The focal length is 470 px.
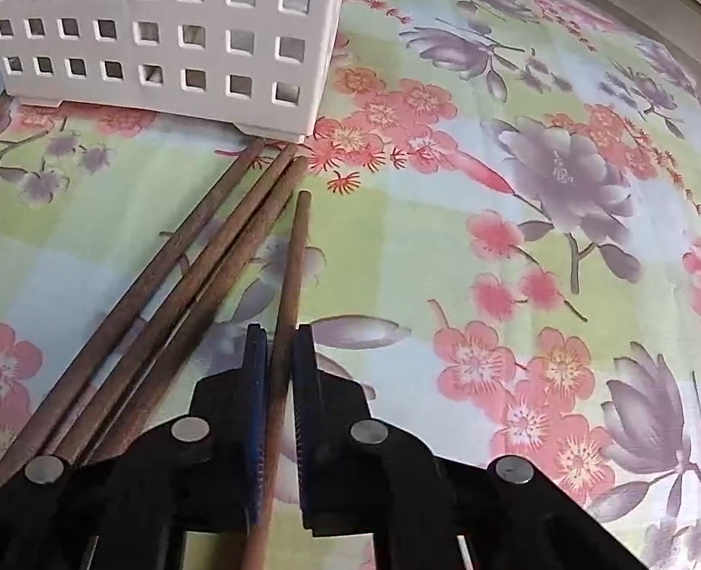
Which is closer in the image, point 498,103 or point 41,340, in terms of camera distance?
point 41,340

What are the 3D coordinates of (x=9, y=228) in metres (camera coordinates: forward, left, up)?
(0.135, 0.122, 0.017)

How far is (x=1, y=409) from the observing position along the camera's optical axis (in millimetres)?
106

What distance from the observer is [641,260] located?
184 millimetres

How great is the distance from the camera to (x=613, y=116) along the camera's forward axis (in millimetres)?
242

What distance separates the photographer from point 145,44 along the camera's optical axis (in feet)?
0.44

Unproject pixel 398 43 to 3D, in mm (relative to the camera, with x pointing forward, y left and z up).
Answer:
(233, -30, 132)

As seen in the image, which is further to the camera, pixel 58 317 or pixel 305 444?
pixel 58 317

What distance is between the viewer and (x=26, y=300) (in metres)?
0.12

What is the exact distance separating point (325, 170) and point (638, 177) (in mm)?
175

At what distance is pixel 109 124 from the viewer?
167 millimetres

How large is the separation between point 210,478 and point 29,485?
0.103 feet

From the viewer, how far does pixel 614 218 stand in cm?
19.4

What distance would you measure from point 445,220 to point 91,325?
129mm

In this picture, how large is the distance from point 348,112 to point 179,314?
11.6 cm

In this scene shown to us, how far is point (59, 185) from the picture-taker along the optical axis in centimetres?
14.8

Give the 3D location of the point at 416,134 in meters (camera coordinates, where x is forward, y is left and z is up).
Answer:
(0.195, -0.030, 0.065)

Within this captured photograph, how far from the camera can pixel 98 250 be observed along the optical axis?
0.14 meters

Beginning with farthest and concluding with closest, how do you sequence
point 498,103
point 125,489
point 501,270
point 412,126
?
point 498,103 → point 412,126 → point 501,270 → point 125,489

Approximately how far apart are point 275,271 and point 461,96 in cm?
13.8

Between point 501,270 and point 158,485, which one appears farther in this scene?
point 501,270

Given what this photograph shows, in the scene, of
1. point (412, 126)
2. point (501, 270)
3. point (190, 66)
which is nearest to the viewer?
point (190, 66)

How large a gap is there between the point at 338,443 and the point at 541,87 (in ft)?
0.79
